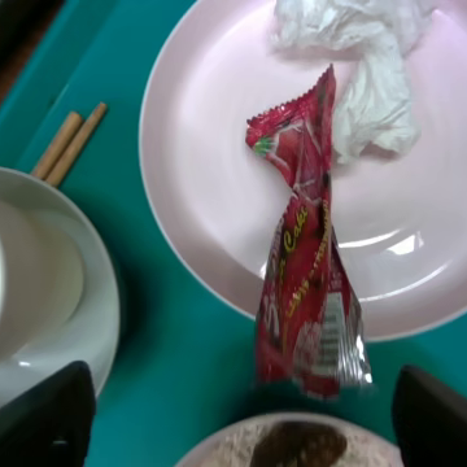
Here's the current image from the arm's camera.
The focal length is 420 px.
Which way and how far, on each of its three axes, should the hand travel to reach the white tissue in centimetres?
Answer:
right 6.3 centimeters, then up 7.7 centimeters, then forward 14.4 centimeters
How far am I from the red-and-silver candy wrapper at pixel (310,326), measured at the fingertips in centimetres?
Answer:
5.7 centimeters
